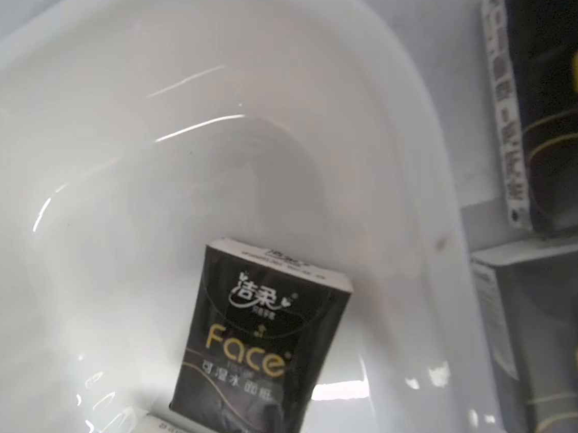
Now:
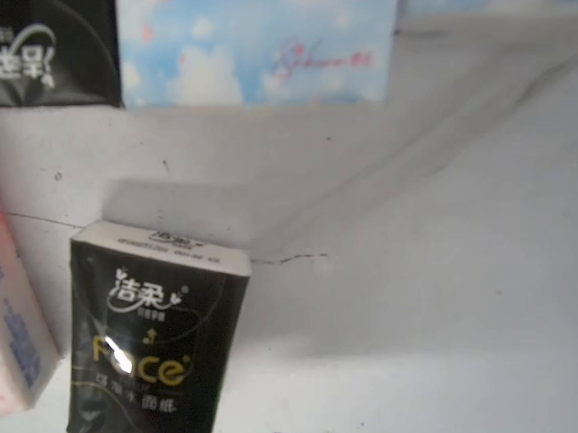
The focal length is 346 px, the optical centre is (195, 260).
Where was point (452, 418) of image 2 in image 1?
out of view
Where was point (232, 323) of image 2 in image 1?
moved
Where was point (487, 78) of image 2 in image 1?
out of view
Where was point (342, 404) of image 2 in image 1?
out of view
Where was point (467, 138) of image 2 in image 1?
out of view
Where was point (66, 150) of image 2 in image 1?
out of view
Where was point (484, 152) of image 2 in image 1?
out of view
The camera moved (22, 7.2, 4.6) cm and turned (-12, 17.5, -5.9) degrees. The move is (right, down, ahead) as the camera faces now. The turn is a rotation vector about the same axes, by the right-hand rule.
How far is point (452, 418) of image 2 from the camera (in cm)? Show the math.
In image 1: out of view, so can't triangulate
Estimated depth ≈ 12.3 cm
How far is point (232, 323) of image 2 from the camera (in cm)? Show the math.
In image 1: it moved, so can't triangulate
Estimated depth ≈ 8.8 cm
